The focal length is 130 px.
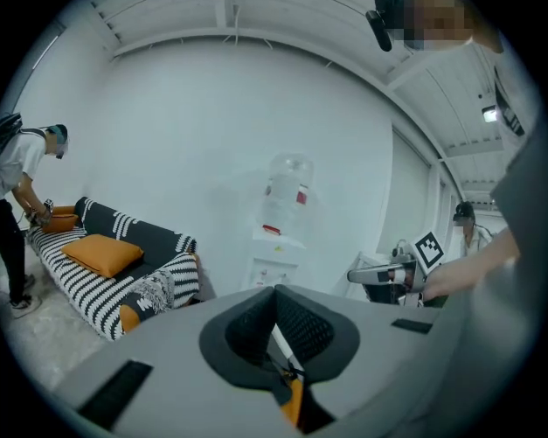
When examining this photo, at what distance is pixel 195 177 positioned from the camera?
33.27 inches

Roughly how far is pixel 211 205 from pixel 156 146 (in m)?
0.709

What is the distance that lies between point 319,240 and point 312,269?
25.6 centimetres

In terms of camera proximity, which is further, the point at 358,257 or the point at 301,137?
the point at 358,257

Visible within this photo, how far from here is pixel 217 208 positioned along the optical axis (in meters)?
0.892

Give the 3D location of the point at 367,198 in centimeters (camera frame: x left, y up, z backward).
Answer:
(-88.0, 19.5, -108.0)

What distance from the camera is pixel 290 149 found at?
0.926m

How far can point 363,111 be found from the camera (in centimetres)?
99.7

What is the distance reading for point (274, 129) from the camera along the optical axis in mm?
892

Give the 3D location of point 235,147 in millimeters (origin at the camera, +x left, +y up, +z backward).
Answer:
(280, 525, -866)

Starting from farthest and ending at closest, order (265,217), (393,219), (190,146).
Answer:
1. (393,219)
2. (190,146)
3. (265,217)

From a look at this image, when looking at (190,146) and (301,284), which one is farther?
(301,284)

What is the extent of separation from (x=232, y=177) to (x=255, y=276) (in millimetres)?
674

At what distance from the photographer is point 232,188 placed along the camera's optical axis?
2.936 feet

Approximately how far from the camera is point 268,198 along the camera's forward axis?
0.700 meters

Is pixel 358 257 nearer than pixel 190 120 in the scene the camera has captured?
No

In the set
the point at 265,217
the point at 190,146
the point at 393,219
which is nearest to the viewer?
the point at 265,217

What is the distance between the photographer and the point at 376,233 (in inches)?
45.03

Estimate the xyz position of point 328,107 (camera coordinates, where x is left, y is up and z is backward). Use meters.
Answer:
(-0.501, 1.023, -0.934)

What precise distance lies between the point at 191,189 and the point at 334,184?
3.635 ft

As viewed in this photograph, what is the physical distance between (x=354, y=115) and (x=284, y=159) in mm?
1065

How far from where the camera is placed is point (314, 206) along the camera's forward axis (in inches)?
39.28

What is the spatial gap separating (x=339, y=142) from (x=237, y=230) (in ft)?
3.705
